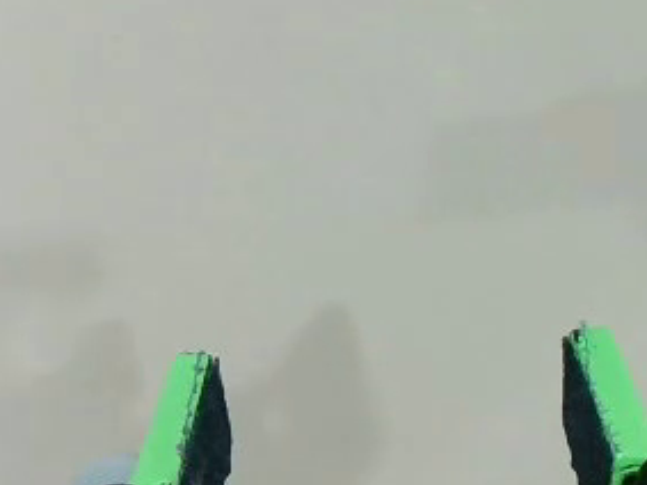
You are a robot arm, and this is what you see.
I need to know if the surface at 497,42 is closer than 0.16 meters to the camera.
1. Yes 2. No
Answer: 2
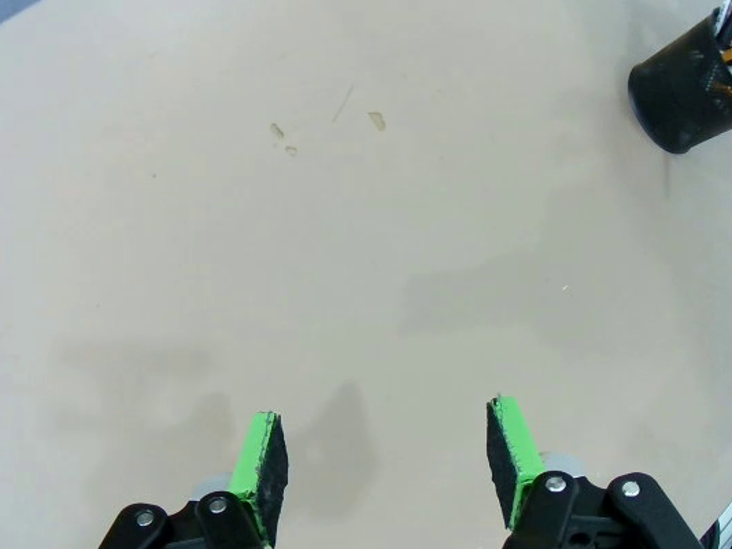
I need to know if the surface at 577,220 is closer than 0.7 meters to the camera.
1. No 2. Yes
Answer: 2
